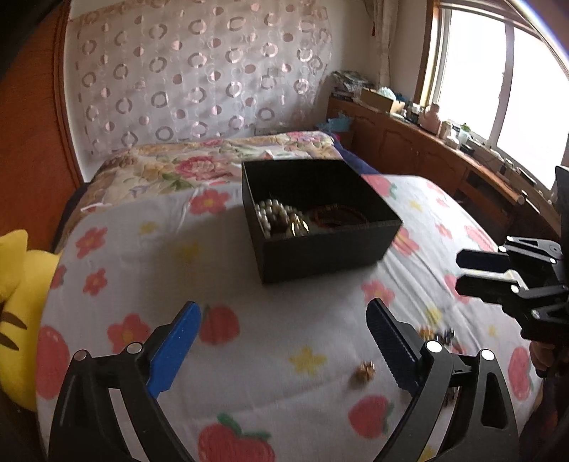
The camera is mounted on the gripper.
Between the spot at pixel (314, 150) and the spot at pixel (435, 259), the greater distance from the camera belongs to the spot at pixel (314, 150).
Seen from the camera, the spot at pixel (262, 361) lies at a depth of 0.14 meters.
The picture puts the spot at pixel (215, 253) at a depth of 0.20 meters.
